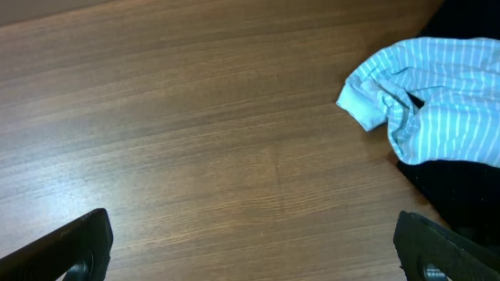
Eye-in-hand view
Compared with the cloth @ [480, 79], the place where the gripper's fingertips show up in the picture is lower.
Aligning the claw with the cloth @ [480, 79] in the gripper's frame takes 0.25 metres right and 0.03 metres down.
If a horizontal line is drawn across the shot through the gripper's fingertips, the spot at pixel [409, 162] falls above it.
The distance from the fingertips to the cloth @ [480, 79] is 0.36 metres.
